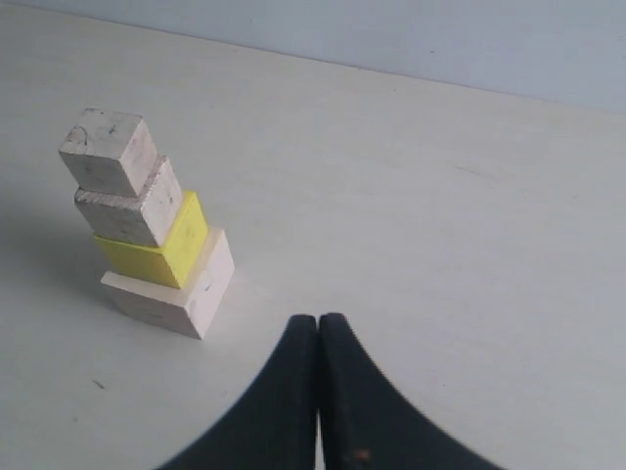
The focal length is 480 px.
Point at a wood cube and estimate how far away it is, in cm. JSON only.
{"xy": [108, 152], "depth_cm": 29.8}
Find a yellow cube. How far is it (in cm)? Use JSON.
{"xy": [166, 264], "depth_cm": 37.4}
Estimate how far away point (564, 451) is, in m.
0.406
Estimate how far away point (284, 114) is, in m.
0.639
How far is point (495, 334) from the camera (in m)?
0.464
